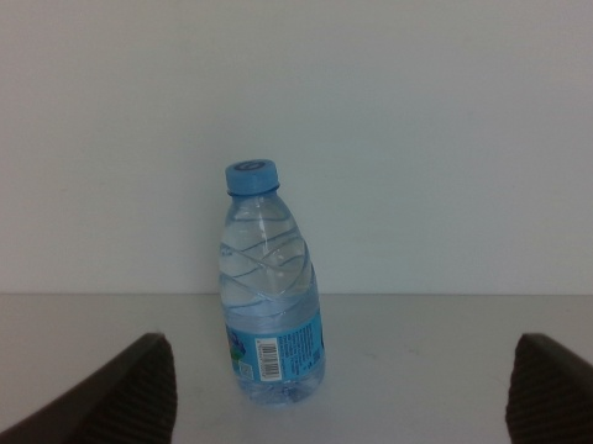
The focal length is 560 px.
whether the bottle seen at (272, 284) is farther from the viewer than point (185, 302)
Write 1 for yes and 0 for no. 0
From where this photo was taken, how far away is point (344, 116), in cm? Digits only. 45.7
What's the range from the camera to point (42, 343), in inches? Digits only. 19.8
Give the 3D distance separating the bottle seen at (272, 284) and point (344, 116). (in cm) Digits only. 16.6
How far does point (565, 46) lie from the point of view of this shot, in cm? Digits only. 41.2
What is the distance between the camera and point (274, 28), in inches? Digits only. 17.3
